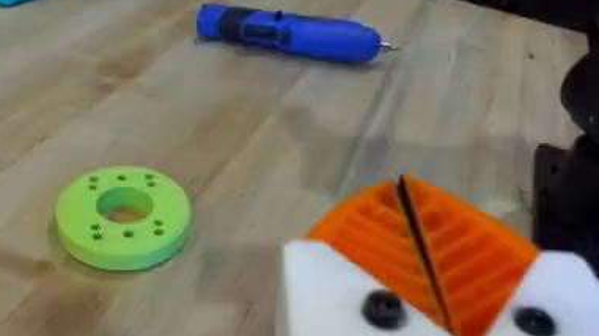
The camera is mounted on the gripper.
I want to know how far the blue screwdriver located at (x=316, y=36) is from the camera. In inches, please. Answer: 24.3 inches
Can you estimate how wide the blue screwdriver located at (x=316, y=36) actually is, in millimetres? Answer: 42 millimetres
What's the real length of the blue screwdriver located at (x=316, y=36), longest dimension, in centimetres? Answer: 23.6 centimetres
